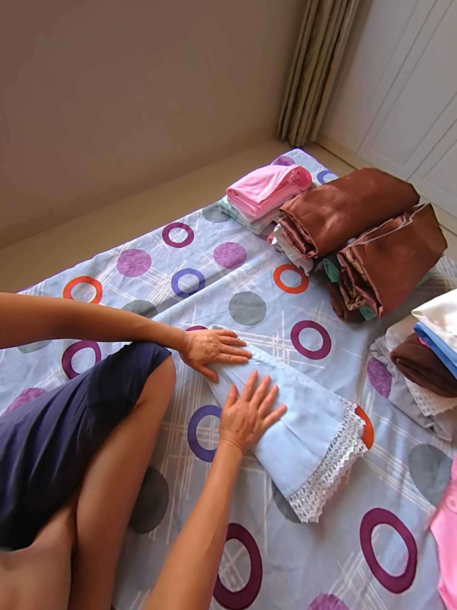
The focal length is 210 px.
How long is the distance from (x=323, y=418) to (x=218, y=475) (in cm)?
21.7

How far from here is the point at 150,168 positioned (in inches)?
48.23

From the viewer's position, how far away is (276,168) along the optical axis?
0.58 metres

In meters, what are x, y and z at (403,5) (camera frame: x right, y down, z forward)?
(0.750, -1.285, 0.883)

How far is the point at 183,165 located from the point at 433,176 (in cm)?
138.6

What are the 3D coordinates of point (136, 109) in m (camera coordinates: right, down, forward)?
(-0.380, -0.808, 0.851)

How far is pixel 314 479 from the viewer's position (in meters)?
0.35

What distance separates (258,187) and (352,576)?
80.3cm

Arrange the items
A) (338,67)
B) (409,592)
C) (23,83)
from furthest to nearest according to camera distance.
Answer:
(338,67) → (23,83) → (409,592)

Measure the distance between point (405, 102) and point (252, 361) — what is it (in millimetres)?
1510

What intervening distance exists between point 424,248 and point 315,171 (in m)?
0.43

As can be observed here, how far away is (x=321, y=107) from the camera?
1.25 metres

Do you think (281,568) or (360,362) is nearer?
(281,568)

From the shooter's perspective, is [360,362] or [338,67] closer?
[360,362]

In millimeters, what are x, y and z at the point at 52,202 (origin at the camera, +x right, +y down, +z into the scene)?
(-864, -500, 1010)

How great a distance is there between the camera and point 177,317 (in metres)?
0.51

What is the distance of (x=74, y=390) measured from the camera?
32.9 cm

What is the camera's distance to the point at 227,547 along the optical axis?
1.132 feet

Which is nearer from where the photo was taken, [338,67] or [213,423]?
[213,423]

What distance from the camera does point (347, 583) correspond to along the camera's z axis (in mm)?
325

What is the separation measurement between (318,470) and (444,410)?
0.27 meters

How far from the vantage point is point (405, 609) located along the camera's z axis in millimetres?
314

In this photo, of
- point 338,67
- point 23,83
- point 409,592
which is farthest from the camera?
point 338,67
